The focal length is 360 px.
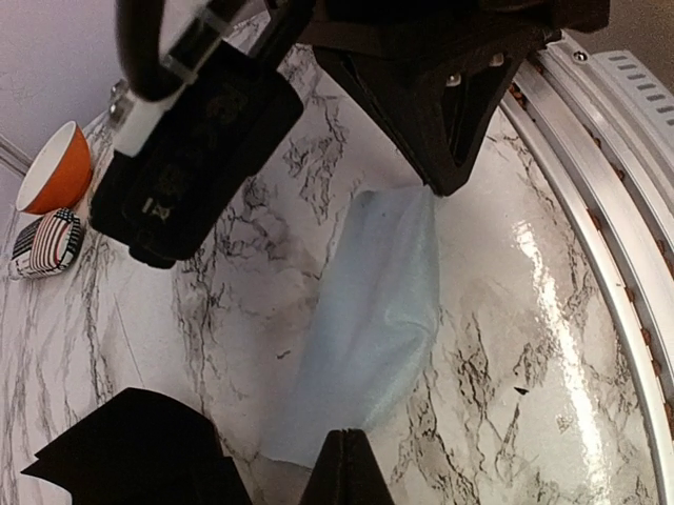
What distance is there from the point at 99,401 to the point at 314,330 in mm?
175

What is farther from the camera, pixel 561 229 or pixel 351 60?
pixel 561 229

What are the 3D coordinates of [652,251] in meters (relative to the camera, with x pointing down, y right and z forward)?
(-0.004, 0.149, 0.127)

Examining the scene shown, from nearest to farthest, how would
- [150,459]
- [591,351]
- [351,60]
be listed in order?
1. [351,60]
2. [591,351]
3. [150,459]

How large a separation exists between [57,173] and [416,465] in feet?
1.259

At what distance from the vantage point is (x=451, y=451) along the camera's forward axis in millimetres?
125

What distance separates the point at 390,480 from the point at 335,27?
16.3 centimetres

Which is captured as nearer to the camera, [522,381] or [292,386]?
[522,381]

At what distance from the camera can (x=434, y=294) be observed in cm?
14.2

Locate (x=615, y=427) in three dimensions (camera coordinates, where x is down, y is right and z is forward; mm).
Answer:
(68, 111, 104)

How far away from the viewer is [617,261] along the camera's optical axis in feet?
0.435

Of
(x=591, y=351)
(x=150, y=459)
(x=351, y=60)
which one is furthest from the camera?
(x=150, y=459)

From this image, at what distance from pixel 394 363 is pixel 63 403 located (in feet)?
0.878

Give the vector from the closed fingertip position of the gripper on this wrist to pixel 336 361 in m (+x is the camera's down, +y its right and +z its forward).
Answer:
(-0.008, -0.004, 0.059)

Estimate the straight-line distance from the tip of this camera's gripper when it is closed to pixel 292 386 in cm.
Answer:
7.1

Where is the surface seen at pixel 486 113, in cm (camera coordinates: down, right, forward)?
(-5.5, 5.3, 11.8)

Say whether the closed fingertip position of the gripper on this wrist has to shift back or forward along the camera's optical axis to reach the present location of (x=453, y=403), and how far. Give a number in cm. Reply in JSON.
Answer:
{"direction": "forward", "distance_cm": 4.0}

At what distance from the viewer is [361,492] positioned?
0.062 meters

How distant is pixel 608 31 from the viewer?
0.600 ft

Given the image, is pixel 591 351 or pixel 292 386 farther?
pixel 292 386

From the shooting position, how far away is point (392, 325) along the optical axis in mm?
142

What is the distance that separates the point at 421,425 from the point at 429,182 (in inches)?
3.92

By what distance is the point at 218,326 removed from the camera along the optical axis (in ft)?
0.613

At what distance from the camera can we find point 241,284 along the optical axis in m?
0.193

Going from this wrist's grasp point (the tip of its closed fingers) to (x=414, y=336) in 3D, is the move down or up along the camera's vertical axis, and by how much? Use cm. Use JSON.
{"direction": "up", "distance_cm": 2.3}

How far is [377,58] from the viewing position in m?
0.080

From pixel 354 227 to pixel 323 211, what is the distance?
0.024 meters
